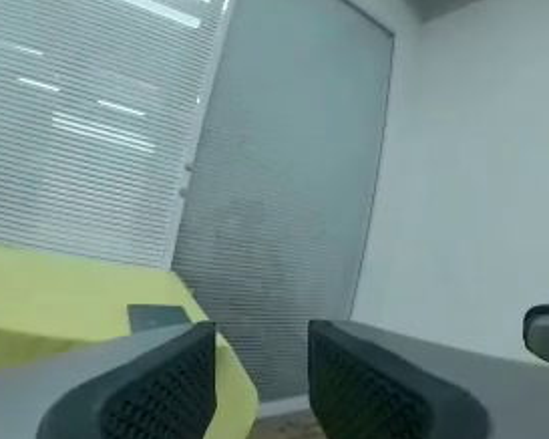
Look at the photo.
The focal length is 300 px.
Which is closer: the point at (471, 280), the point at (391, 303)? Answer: The point at (471, 280) is nearer.
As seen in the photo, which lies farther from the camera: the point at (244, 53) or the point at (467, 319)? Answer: The point at (467, 319) is deeper.
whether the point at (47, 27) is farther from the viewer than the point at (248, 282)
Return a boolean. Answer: false
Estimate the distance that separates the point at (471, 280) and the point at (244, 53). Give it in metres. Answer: I get 1.55 meters.
